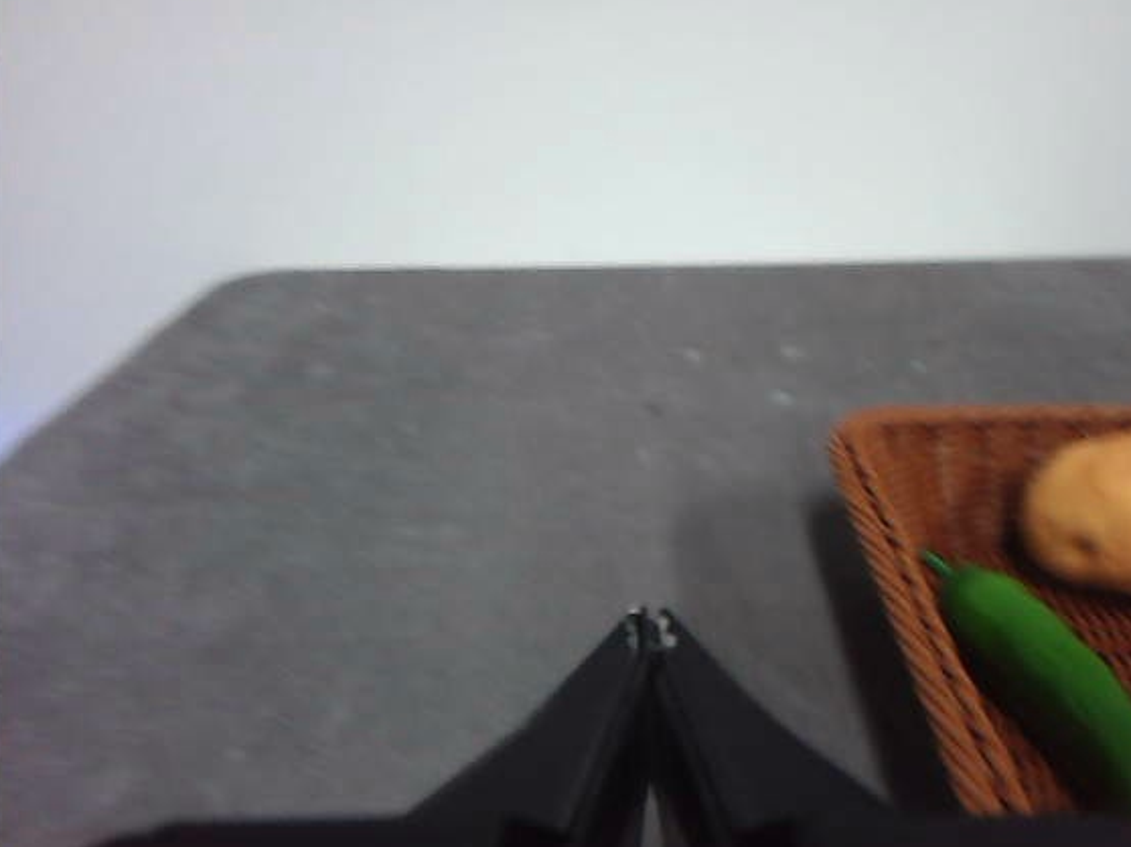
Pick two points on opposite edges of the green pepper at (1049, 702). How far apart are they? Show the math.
Actual span: about 3.1 cm
Edges: (1023, 727), (1099, 657)
Apparent span = sqrt((1099 - 1023)^2 + (727 - 657)^2) = 103 px
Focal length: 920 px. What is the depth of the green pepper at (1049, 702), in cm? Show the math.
Depth = focal length * actual span / apparent span = 920 * 3.1 / 103 = 27.7 cm
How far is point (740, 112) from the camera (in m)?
0.715
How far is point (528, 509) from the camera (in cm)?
42.9
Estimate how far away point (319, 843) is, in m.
0.055
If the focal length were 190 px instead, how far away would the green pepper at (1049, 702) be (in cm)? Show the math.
Depth = focal length * actual span / apparent span = 190 * 3.1 / 103 = 5.7 cm
